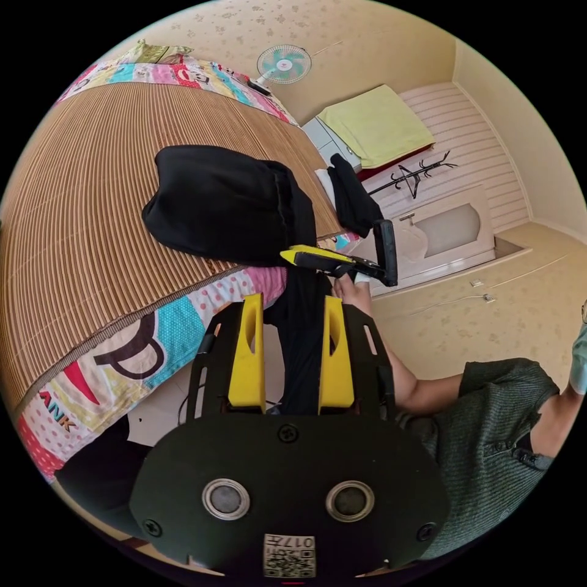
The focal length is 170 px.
Does the spot at pixel (x=444, y=237) appear deeper in the image than the spot at pixel (x=346, y=285)? Yep.
Camera-to-spot at pixel (x=193, y=270) range? Around 238mm.
From where this photo was taken, how far away is the spot at pixel (x=254, y=152)? Around 453mm.
Does the spot at pixel (x=291, y=353) lie beyond 240mm of the camera? Yep.
